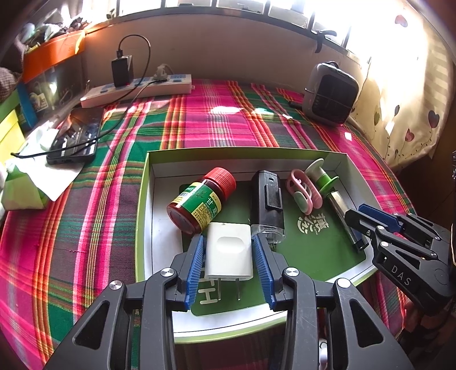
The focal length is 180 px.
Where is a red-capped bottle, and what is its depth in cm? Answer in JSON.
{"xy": [197, 206], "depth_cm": 12.0}
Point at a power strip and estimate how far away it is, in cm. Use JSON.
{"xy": [178, 84], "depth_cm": 28.7}
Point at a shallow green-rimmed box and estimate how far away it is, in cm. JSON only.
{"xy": [315, 247], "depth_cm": 14.6}
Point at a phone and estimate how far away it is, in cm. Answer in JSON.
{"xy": [86, 120], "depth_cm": 19.7}
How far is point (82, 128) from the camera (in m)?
0.183
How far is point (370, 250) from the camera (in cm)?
14.8
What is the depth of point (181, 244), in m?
0.131
